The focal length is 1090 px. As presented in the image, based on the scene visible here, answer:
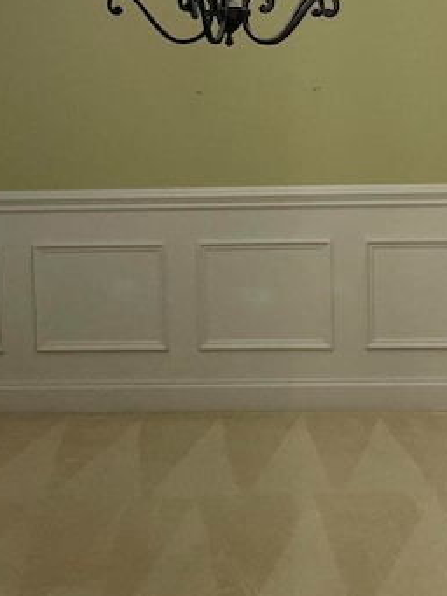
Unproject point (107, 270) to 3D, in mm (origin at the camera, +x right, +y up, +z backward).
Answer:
(-485, 122, -4594)

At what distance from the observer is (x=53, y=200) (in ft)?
14.9

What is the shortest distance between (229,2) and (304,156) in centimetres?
194

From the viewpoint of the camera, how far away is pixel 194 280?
4.59 m

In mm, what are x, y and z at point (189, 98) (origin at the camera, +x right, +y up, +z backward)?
(-141, 816, -4416)

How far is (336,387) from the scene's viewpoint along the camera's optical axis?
4641 millimetres

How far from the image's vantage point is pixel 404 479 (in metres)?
3.94

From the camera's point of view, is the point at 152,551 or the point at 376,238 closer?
the point at 152,551

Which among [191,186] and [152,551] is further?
[191,186]

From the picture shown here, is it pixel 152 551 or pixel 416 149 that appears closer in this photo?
pixel 152 551

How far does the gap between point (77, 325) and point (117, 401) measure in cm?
36

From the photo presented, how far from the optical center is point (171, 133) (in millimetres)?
4455

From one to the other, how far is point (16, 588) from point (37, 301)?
1.58 meters

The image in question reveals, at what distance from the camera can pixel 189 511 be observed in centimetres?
374

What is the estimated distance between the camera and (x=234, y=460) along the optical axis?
414 cm

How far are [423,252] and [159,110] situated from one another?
4.06 ft

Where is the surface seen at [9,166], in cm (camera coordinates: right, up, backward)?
(-89, 55, -452)

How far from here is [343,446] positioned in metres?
4.24

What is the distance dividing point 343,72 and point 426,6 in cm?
43

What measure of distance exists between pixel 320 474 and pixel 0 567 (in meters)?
1.17

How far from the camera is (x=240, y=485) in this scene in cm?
393
